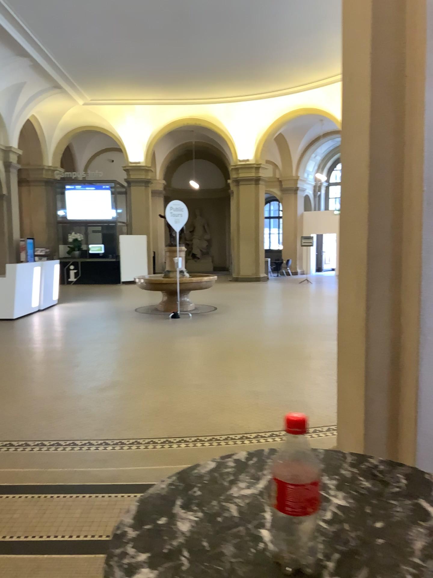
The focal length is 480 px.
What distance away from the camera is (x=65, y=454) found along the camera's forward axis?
357 cm

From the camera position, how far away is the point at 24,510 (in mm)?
2805

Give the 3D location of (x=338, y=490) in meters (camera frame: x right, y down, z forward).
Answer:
(0.22, 0.37, 0.85)

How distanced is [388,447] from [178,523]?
2012mm

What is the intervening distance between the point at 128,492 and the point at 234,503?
2437 mm

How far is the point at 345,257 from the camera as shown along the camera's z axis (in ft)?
8.62

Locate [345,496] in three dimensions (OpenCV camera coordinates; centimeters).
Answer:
(22, 37, 83)

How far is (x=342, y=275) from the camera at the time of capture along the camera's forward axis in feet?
8.69

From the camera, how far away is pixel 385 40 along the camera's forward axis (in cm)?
230

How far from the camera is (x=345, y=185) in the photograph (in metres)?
2.57

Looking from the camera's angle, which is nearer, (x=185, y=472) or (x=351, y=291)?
(x=185, y=472)

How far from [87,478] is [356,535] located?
281 centimetres

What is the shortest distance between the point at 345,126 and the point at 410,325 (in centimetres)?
111

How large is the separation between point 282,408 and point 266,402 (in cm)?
19

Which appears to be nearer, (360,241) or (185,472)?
(185,472)

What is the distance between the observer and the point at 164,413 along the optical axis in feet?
14.2

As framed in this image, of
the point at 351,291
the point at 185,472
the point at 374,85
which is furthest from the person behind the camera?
the point at 351,291

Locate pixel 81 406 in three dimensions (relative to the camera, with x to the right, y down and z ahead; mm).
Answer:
(-1253, 1152, 4492)

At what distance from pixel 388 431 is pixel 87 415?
2742 mm

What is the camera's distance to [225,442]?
3803mm

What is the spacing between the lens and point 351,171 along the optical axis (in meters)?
2.48

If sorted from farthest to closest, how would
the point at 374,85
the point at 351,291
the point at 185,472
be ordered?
1. the point at 351,291
2. the point at 374,85
3. the point at 185,472
